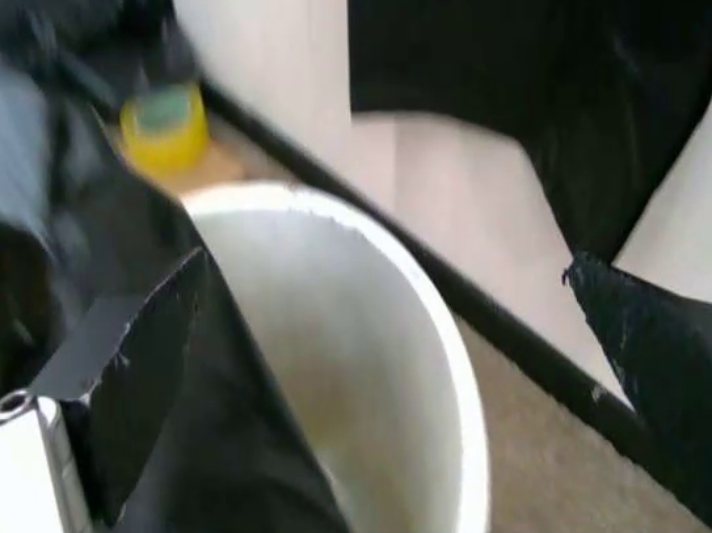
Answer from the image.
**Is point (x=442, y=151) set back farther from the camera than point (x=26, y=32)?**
no

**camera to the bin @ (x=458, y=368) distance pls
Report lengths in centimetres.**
23.2 cm

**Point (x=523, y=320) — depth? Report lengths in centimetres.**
50.9 cm

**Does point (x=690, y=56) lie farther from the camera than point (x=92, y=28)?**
no

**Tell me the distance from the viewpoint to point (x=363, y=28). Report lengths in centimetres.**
38.7 cm

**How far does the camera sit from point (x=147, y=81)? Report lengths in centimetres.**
65.8 cm

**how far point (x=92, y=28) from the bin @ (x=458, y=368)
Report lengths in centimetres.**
73.0 cm

